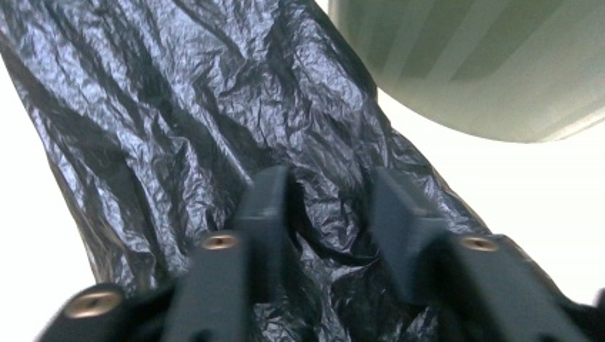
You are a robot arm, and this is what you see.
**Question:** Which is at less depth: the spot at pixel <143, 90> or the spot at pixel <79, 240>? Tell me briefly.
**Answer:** The nearer one is the spot at pixel <79, 240>.

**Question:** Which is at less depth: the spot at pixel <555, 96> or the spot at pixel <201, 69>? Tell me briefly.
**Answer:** The nearer one is the spot at pixel <555, 96>.

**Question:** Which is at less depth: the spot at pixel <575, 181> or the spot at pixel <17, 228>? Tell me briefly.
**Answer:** The nearer one is the spot at pixel <17, 228>.

